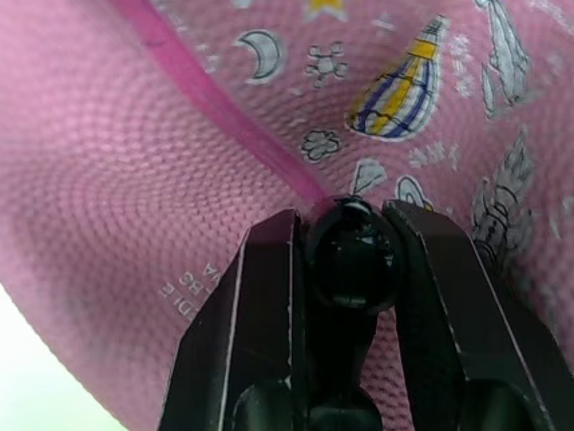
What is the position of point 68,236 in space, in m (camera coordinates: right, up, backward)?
(-0.039, -0.004, -0.093)

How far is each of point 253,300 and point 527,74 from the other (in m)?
0.053

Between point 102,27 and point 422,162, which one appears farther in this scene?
point 422,162

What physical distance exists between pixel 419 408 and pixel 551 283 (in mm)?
27

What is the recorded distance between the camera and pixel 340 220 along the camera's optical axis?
0.276 feet

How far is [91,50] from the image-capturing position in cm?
7.3

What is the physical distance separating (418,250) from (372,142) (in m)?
0.028

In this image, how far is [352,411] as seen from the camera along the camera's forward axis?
0.085 meters

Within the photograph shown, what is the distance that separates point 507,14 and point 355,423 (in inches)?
2.71

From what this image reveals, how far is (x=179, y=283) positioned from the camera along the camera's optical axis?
10.0cm

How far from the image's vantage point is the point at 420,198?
0.383 feet

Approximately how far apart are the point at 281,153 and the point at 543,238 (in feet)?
0.153

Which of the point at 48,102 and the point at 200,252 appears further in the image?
the point at 200,252

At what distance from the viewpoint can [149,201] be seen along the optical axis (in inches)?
3.66

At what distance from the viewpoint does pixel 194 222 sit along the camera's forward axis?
9.9cm

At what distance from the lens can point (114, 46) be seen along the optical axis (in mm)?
74

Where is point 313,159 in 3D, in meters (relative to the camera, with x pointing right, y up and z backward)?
(0.005, 0.011, -0.102)

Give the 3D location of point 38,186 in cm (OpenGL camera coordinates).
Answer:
(-4.2, 0.5, -8.9)

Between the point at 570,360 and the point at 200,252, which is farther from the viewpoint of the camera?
the point at 200,252

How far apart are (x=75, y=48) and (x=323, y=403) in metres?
0.067

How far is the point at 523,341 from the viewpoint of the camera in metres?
0.064
